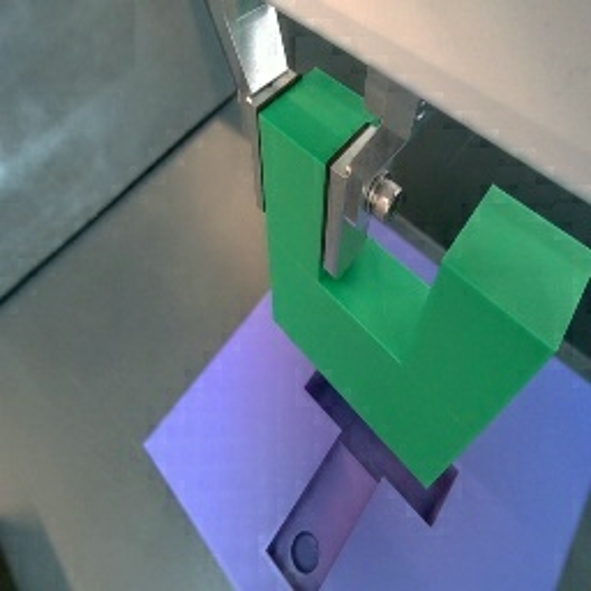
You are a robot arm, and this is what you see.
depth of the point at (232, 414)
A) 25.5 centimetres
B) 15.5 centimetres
A

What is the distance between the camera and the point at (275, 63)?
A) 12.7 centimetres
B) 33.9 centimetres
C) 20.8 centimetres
A

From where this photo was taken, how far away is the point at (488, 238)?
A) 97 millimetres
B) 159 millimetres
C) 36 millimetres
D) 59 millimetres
A

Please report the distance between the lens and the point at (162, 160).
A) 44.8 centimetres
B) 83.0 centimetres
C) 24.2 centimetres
A

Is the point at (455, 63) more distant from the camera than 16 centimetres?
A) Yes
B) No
B

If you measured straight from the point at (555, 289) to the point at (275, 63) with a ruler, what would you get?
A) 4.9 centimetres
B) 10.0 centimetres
B

